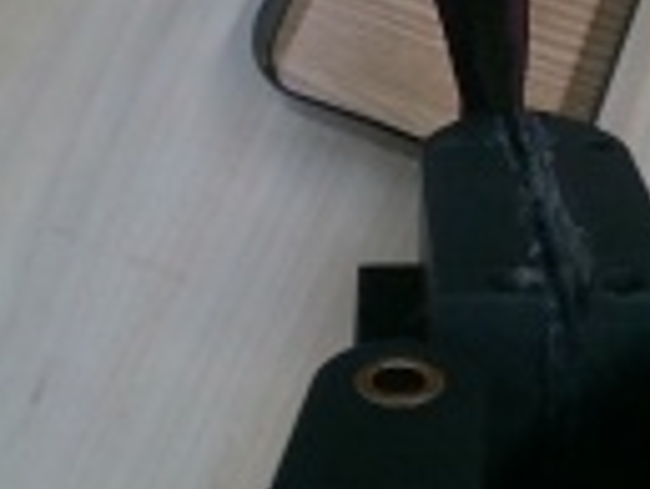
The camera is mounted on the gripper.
measured depth of the point at column 168, row 244 (centimetres): 33
dist the point at column 440, row 481 to the point at column 173, row 385 (centimetres): 27
depth of the point at column 22, row 68 (centimetres): 34
the point at column 284, row 118 z-depth (centimetres): 33
the point at column 22, row 68–the point at column 148, row 148 distance (centimetres): 5
the point at column 148, row 148 distance from viewpoint (centimetres): 34
Euclidean distance the point at column 420, row 446 to the point at column 168, row 244 (centimetres): 27
